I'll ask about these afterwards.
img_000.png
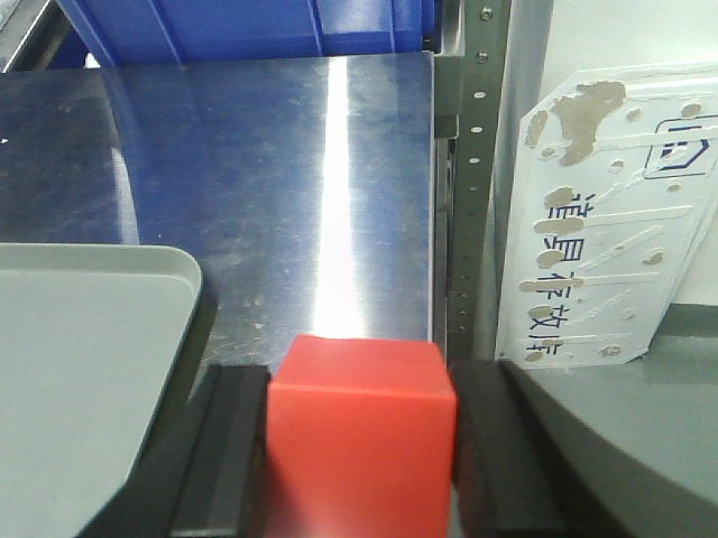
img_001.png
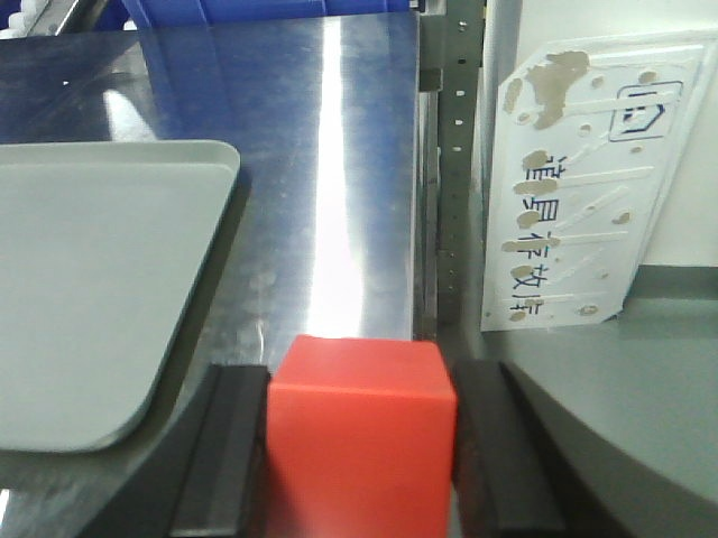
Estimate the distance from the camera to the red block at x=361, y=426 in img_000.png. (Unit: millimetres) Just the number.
95
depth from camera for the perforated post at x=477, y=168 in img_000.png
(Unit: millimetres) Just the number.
727
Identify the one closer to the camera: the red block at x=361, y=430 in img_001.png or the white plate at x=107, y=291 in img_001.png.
red block
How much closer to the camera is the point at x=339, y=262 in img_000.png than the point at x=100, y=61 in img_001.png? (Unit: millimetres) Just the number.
254
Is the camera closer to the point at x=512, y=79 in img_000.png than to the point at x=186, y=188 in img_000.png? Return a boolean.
False
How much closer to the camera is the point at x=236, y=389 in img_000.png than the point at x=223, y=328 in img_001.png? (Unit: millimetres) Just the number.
206
